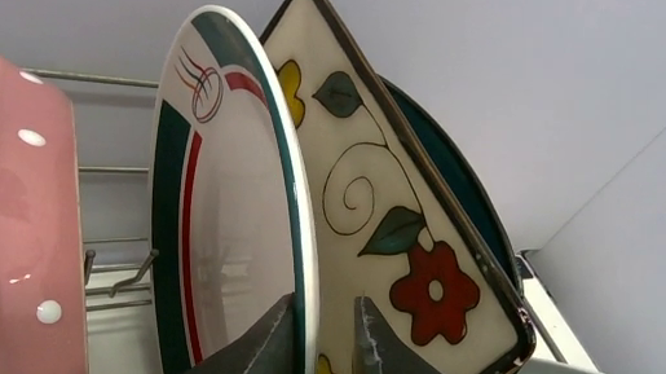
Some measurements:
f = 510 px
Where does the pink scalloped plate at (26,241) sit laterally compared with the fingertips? 0.078 metres left
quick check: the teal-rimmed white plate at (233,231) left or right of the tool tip Left
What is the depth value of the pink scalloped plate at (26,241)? ~0.132 metres
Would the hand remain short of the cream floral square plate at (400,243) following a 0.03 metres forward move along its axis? Yes
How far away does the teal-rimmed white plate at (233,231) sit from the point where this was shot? ~0.201 metres
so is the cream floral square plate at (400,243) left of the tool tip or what No
